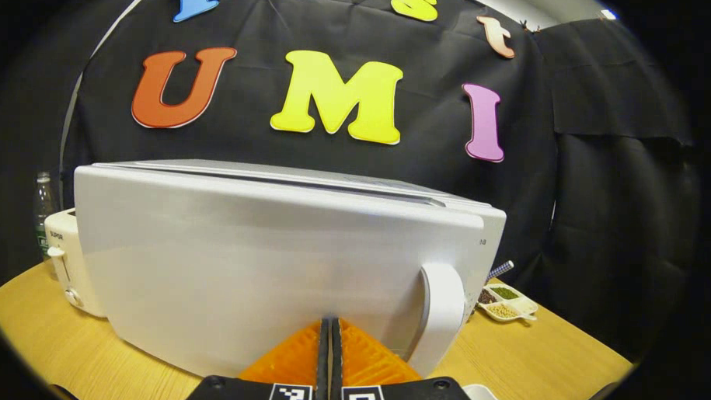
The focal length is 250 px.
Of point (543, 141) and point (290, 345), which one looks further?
point (543, 141)

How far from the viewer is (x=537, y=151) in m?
0.704

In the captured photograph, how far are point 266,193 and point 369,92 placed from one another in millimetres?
605

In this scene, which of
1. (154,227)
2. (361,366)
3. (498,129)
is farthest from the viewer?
(498,129)

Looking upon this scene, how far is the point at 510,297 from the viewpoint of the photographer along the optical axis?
418 millimetres

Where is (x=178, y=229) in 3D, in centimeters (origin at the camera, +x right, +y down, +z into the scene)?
(-10.3, 1.8, 11.8)

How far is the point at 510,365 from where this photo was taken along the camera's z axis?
225mm

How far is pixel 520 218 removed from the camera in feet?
2.265

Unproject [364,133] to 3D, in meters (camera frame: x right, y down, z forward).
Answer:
(0.026, -0.198, 0.626)

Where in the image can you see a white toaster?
(67, 262)

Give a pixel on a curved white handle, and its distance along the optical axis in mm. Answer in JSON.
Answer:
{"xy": [440, 317], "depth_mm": 114}

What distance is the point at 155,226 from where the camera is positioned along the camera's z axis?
4.54 inches

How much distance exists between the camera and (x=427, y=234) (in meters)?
0.135

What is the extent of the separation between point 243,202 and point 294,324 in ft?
0.298

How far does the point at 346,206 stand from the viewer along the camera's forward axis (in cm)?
12.8

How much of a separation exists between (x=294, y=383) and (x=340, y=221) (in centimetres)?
9.1

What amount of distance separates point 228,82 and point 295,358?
68.1 centimetres

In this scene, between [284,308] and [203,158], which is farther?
[203,158]

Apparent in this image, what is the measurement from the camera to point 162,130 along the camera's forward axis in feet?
1.550
